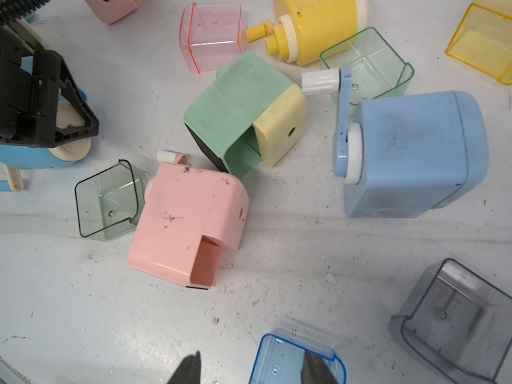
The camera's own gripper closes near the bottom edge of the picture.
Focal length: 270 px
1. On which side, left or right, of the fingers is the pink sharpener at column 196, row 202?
left
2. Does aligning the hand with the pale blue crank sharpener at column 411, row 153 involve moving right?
Yes.
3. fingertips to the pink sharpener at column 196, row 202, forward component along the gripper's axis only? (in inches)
4.2
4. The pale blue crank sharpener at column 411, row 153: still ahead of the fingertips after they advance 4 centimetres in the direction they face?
Yes.
